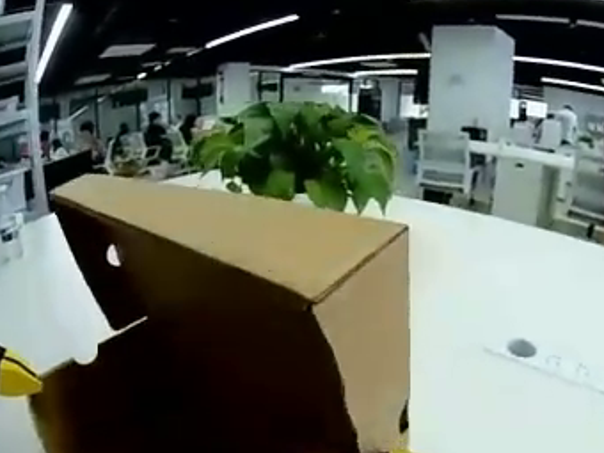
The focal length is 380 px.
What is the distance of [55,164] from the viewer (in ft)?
7.176

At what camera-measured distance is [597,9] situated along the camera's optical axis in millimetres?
3031

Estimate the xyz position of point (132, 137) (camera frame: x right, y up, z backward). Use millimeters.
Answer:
(-2791, 1484, -5582)

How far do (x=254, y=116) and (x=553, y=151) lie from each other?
5.062 m

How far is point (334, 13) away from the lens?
4.797 metres

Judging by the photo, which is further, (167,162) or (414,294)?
(167,162)

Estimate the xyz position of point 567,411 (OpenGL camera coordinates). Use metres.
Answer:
(0.270, -0.189, -0.282)

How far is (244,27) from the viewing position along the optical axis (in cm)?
524.6

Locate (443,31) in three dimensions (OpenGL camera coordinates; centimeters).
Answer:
(199.1, 308.0, -492.6)

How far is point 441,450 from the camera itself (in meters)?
0.272

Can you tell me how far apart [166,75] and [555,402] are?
6.881 meters

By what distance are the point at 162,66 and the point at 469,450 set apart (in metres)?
6.927

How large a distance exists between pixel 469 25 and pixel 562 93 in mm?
1959

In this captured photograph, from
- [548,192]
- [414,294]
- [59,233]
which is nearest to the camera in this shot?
[414,294]

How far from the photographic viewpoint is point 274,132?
1.894 feet

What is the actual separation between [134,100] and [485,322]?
6.712 meters

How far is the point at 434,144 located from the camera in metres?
3.164

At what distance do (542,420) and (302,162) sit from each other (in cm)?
51.3

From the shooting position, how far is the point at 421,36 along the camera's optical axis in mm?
5181

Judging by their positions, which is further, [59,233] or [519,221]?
[519,221]

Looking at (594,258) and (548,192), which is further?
(548,192)

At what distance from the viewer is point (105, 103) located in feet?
18.636

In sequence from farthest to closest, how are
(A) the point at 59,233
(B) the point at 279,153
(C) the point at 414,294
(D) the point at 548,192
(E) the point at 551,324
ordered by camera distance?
(D) the point at 548,192, (A) the point at 59,233, (B) the point at 279,153, (C) the point at 414,294, (E) the point at 551,324
